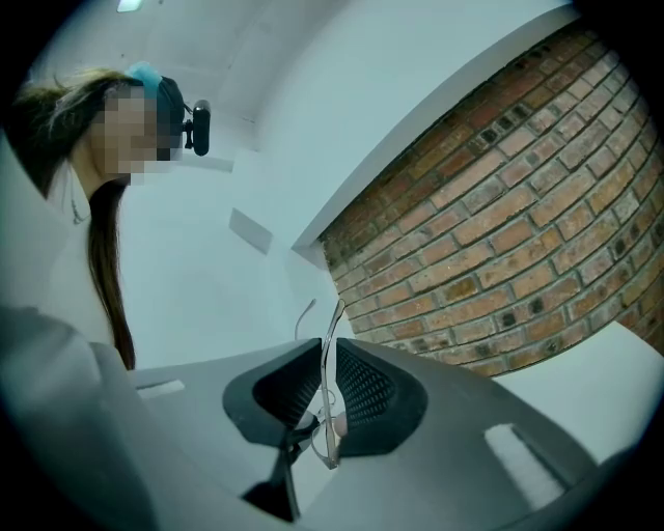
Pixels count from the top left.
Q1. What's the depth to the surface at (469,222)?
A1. 31.8 centimeters

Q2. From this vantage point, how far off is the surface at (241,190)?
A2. 73.6 centimeters

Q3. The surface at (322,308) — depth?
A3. 61.8 centimeters

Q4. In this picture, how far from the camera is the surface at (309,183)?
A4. 52.9 centimeters

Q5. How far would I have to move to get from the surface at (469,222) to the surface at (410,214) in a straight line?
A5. 17.0 centimeters

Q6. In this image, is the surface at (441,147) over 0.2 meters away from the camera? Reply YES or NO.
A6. YES

